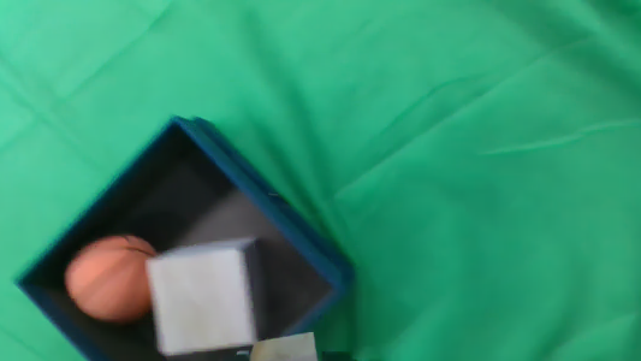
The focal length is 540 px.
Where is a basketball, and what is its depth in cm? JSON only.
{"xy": [106, 279], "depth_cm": 34.1}
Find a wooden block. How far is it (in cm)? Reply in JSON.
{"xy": [203, 299], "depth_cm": 33.3}
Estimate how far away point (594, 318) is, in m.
0.374
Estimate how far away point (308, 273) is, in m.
0.389
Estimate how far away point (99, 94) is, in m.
0.395
